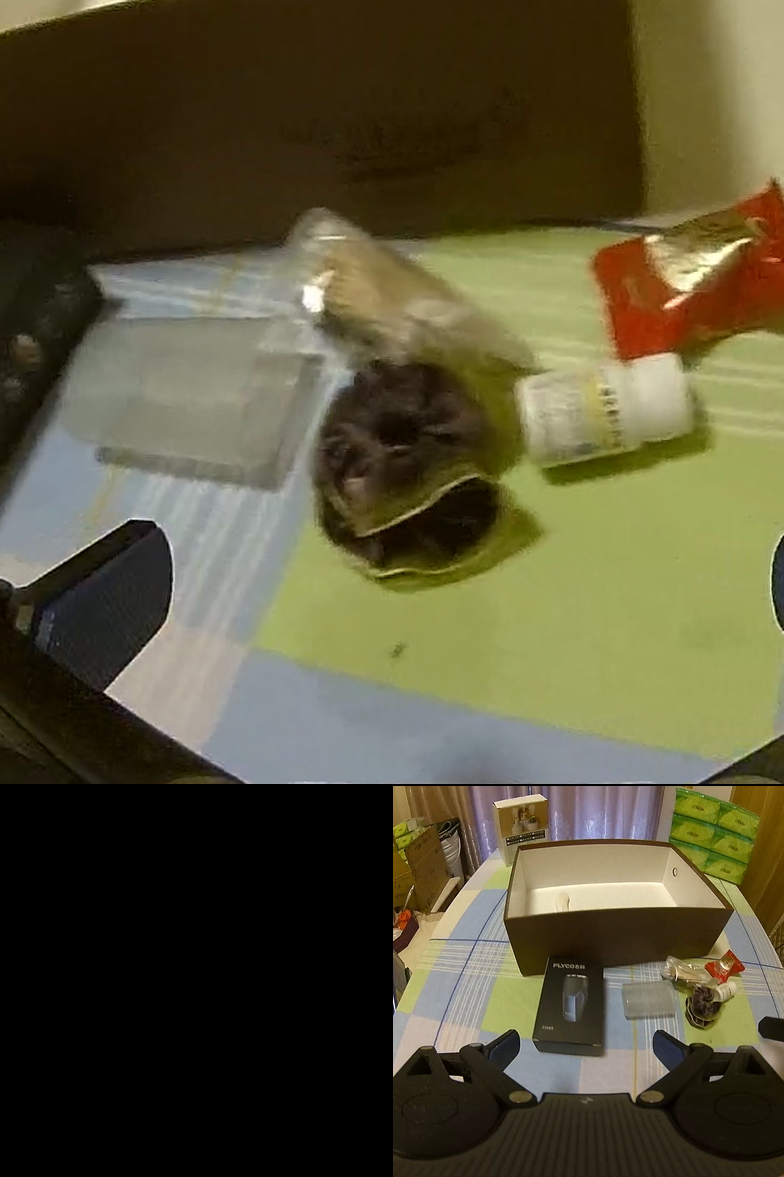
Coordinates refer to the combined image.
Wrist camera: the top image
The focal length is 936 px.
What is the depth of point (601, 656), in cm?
23.7
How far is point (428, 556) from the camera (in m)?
0.254
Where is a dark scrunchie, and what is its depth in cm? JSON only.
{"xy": [406, 468], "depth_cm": 24.5}
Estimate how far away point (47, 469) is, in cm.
31.0
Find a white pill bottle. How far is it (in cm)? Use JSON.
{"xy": [605, 406], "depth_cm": 25.7}
